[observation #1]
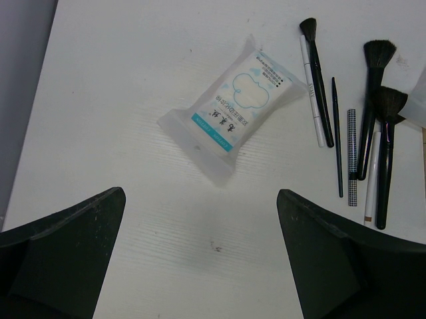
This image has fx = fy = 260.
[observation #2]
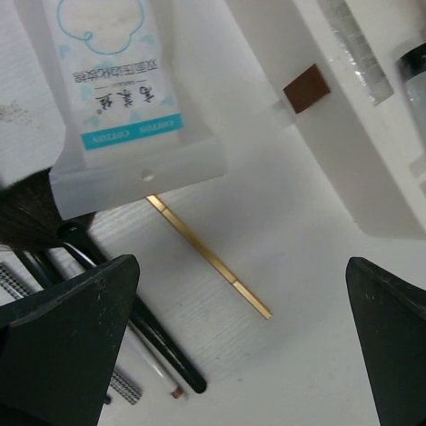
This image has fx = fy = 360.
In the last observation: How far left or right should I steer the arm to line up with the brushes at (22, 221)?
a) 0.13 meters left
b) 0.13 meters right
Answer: a)
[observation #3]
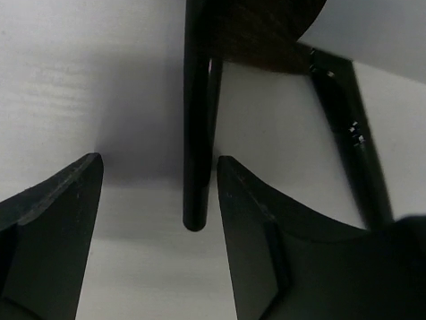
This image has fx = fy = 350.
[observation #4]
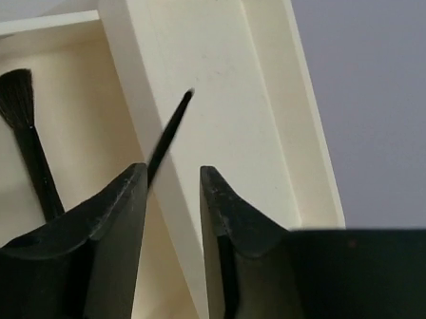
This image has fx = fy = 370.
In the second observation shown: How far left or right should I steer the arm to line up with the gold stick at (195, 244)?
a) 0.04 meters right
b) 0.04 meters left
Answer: b)
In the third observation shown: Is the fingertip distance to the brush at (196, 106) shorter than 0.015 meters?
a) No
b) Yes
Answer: a)
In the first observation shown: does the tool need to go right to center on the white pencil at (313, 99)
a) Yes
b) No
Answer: a)
